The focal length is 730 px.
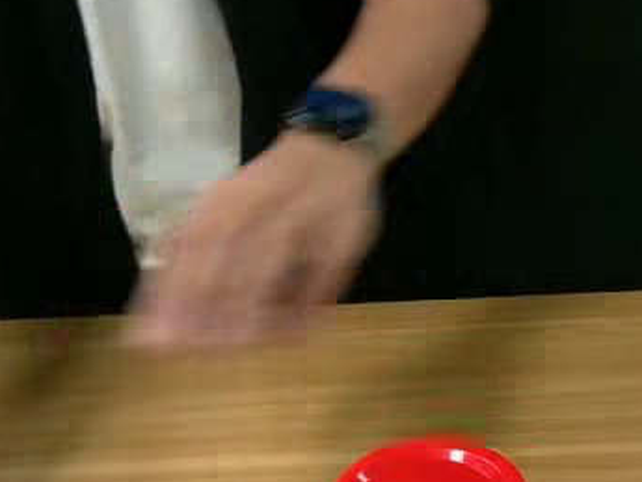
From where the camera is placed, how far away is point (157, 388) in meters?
0.541

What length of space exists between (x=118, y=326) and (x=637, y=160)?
578mm

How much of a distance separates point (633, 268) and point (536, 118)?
0.232 m

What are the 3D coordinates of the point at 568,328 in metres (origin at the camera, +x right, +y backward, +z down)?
(0.194, -0.547, 0.068)

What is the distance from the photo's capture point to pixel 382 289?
0.719 m

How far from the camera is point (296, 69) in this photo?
2.034 ft

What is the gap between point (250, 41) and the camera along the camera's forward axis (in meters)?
0.608

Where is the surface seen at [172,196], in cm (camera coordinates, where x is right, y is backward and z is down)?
(-12.4, -63.9, -3.7)

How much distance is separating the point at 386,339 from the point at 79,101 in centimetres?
33.5

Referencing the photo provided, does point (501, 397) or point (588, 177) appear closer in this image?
point (501, 397)

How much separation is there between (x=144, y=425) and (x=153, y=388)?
5.4 cm

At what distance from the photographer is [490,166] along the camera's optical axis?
745mm

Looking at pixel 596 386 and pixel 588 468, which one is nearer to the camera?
pixel 588 468

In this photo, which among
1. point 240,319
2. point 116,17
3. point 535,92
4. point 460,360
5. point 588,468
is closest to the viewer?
point 240,319

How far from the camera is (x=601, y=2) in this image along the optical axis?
2.434ft

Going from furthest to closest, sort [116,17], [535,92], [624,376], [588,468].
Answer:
[535,92]
[116,17]
[624,376]
[588,468]

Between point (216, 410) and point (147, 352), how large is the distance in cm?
12.6

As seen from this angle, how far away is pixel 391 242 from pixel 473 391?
10.16 inches

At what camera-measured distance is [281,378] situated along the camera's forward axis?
0.529 m

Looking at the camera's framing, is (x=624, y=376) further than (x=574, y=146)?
No

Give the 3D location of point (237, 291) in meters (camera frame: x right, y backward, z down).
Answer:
(-0.039, -0.350, 0.024)

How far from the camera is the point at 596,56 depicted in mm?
755

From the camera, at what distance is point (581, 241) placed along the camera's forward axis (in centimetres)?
80.2
